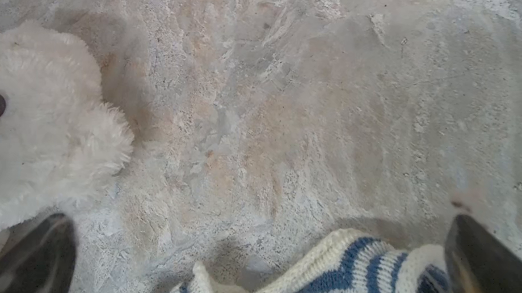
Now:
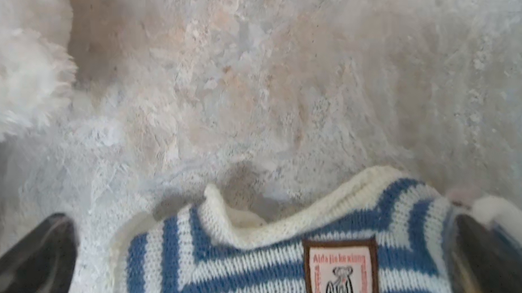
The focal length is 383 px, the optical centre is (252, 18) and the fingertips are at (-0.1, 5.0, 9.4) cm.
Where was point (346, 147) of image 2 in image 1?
[315, 214]
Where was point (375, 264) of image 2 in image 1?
out of view
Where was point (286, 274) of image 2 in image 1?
out of view
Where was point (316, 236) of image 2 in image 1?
out of view
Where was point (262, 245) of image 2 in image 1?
out of view
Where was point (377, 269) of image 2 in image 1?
out of view
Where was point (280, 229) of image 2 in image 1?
out of view
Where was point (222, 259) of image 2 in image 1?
out of view
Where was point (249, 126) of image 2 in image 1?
[231, 204]
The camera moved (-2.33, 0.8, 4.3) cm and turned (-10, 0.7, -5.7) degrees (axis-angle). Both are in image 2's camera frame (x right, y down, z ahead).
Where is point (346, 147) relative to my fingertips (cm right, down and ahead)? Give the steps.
Same point in image 1: (315, 214)
Lens distortion: small
Corrected for the turn = (315, 214) rotated by (10, -0.7, 5.7) degrees = (291, 140)
Disparity in x = 291 - 346 = -55 px
Pixels from centre = 291 - 252 = 39 px
Depth = (focal length * move right - pixels from centre * move ahead) / disparity = (383 * (-2.33) - 39 * 4.3) / (-55) = (-892.39 - 167.7) / (-55) = -1060.09 / (-55) = 19.3 cm
Right of the camera: about 4.8 cm
Down from the camera: about 6.0 cm
Offset = (right, down, depth) - fingertips = (4.8, 6.0, 19.3) - (-0.1, 5.0, 9.4) = (4.9, 1.0, 9.9) cm
Between the fingers? no
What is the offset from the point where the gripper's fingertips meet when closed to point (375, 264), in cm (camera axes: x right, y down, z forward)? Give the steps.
Same point in image 1: out of view, so can't triangulate
Estimated depth: about 16.9 cm
Right of the camera: about 5.5 cm
Down from the camera: about 10.1 cm
Offset = (right, down, depth) - fingertips = (5.5, 10.1, 16.9) - (-0.1, 5.0, 9.4) = (5.6, 5.1, 7.5) cm
Between the fingers? no
